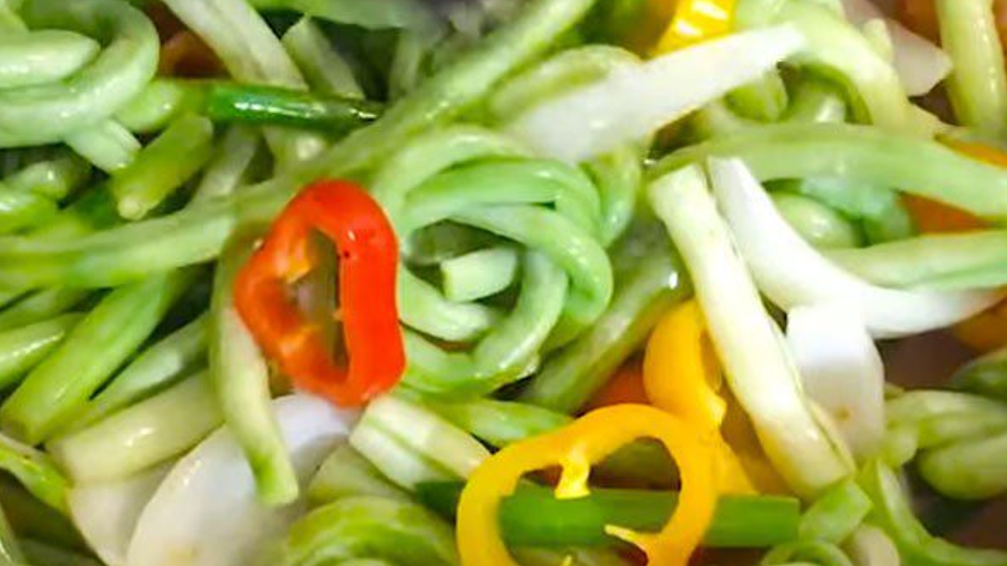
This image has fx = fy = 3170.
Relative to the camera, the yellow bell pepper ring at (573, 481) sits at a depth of 57.4 cm.
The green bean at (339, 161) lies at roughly 60.4 cm from the camera.
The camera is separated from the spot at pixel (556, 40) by 63.0 cm.
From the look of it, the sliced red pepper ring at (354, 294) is 57.3 cm from the camera.
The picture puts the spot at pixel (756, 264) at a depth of 60.5 cm.
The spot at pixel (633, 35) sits 64.0 cm from the camera.
